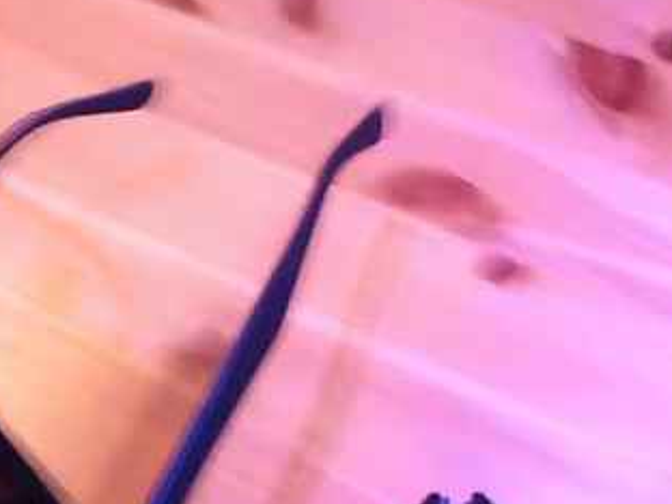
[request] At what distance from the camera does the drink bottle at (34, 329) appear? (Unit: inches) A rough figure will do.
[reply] not in this picture
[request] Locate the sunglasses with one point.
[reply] (244, 347)
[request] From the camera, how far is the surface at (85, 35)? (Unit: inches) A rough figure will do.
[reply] roughly 17 inches
